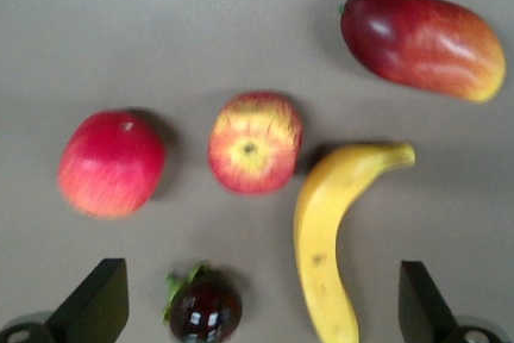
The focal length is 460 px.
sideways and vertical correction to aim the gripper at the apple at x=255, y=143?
1 centimetre to the left, 3 centimetres up
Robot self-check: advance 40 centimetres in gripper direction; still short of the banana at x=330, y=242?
no
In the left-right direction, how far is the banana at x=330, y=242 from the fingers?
4 centimetres to the right
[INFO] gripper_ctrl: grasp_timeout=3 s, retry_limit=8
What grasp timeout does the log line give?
The log line gives a grasp timeout of 3 s.
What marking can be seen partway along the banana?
small brown spots
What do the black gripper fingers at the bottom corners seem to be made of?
They seem to be made of plastic or rubber.
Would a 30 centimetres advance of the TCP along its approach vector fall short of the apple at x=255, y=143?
no
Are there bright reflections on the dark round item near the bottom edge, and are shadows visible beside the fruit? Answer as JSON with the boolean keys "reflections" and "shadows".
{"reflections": true, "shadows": true}
